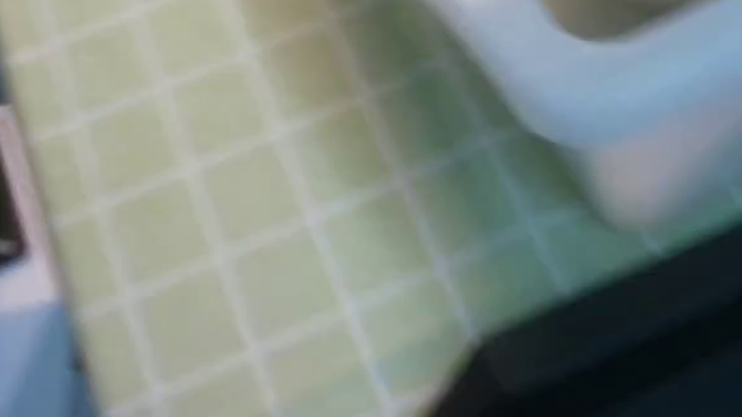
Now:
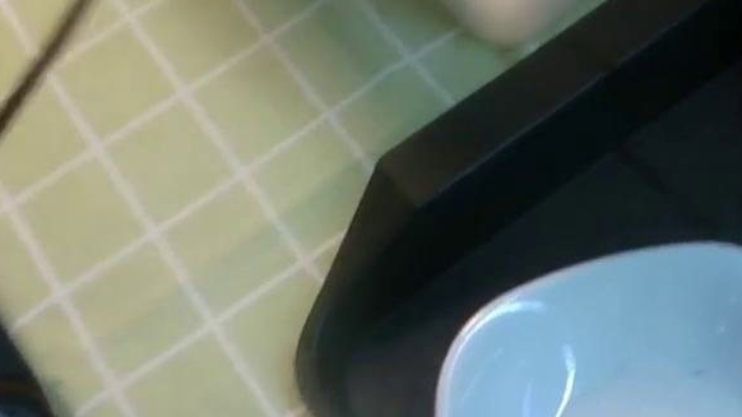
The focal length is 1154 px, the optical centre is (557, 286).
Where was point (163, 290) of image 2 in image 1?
[252, 411]
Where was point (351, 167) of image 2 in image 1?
[450, 325]
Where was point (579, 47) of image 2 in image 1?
[692, 269]
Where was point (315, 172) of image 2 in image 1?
[416, 324]
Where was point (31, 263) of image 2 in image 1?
[136, 355]
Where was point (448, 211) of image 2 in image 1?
[533, 404]
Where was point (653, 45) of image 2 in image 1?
out of view
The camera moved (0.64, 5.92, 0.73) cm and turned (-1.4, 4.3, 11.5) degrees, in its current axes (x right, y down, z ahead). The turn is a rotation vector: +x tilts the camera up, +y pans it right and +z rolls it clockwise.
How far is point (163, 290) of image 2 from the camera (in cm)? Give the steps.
In image 1: (252, 411)
Lens distortion: small
Without the rotation = (252, 411) rotated by (1.4, -4.3, -11.5) degrees = (188, 453)
Disparity in y = 453 - 290 = 163 px
Pixels from centre = 453 - 286 = 167 px
Depth = (focal length * move down - pixels from centre * move ahead) / disparity = (1154 * 5.92 - 167 * 0.73) / 163 = (6831.68 - 121.91) / 163 = 6709.77 / 163 = 41.2 cm
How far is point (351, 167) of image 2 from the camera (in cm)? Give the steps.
In image 1: (450, 325)
Lens distortion: small
Without the rotation = (450, 325) rotated by (1.4, -4.3, -11.5) degrees = (370, 327)
Disparity in y = 327 - 167 = 160 px
Pixels from centre = 327 - 286 = 41 px
Depth = (focal length * move down - pixels from centre * move ahead) / disparity = (1154 * 5.92 - 41 * 0.73) / 160 = (6831.68 - 29.93) / 160 = 6801.75 / 160 = 42.5 cm
